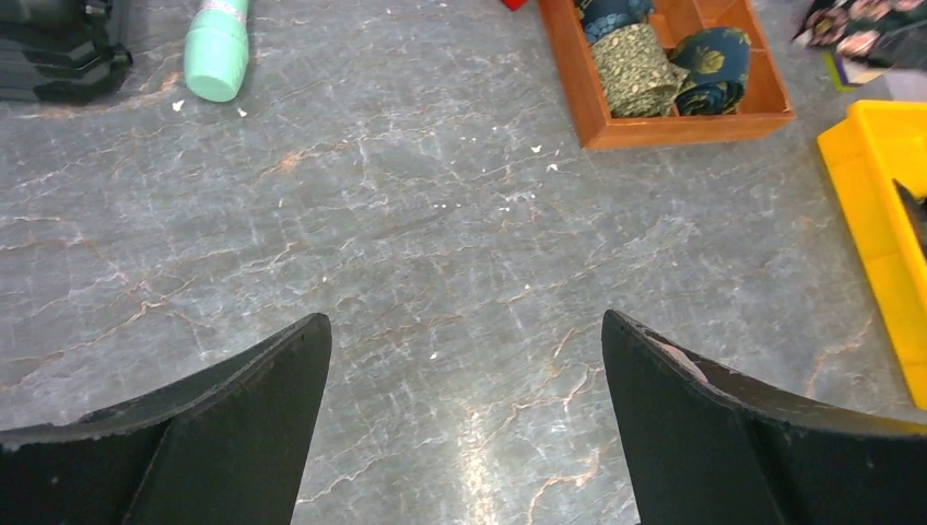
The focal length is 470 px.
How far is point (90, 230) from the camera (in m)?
0.335
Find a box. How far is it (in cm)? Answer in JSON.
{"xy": [873, 147], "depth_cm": 53.7}
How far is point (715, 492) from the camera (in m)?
0.081
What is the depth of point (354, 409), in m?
0.356
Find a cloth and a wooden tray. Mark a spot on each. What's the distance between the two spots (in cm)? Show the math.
Cloth: at (713, 51), depth ≈ 44.8 cm
Wooden tray: at (764, 114), depth ≈ 51.4 cm
Difference in the image plane ≈ 9.9 cm
Depth difference = 51.4 - 44.8 = 6.6 cm
Total distance = √(difference in the image plane² + depth difference²) = √(9.9² + 6.6²) = 11.9 cm
